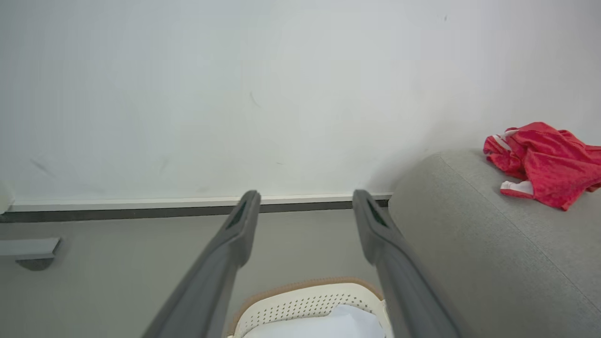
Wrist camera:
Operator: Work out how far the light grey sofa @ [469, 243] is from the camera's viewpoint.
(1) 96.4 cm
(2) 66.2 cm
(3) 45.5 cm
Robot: 3
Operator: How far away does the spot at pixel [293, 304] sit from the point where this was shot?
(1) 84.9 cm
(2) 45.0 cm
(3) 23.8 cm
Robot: 2
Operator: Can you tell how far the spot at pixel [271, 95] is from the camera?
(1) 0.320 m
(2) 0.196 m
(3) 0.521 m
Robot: 3
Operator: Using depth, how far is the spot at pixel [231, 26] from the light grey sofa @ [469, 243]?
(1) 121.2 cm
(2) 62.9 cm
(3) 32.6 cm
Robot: 2
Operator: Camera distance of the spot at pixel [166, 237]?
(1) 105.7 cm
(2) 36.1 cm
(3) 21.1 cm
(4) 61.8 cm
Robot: 4
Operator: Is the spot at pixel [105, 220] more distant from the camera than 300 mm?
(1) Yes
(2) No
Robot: 1
